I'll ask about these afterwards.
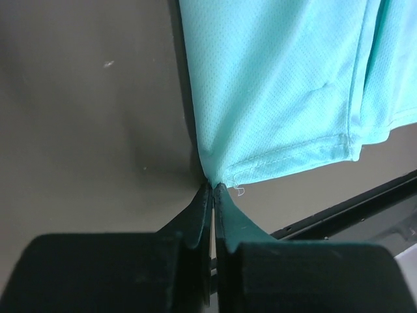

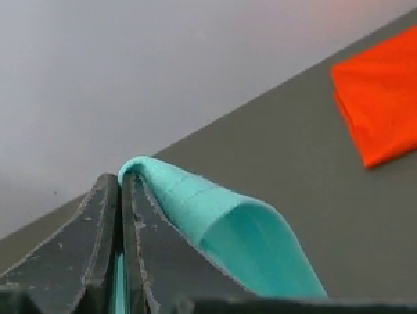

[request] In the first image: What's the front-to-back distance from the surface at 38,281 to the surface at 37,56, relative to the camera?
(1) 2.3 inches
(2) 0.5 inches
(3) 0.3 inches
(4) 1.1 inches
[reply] (1)
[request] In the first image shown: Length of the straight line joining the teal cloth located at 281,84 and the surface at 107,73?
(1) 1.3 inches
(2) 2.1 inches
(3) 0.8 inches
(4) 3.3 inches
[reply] (4)
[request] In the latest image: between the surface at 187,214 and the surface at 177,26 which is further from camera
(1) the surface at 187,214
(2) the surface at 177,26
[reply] (2)
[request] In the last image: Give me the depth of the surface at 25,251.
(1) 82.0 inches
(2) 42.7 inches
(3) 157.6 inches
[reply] (2)
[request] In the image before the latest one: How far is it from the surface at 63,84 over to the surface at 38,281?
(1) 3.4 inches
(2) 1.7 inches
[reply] (1)
